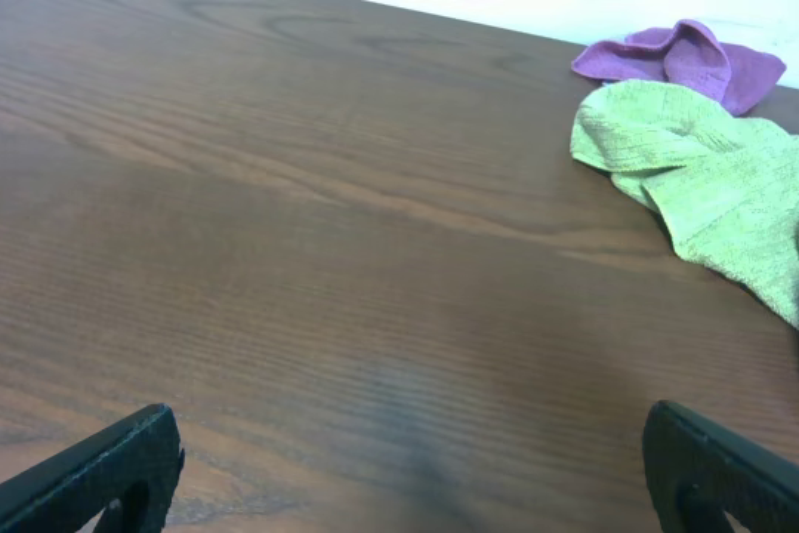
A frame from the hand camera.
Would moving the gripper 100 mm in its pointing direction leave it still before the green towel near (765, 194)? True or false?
true
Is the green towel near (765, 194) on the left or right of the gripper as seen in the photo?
right
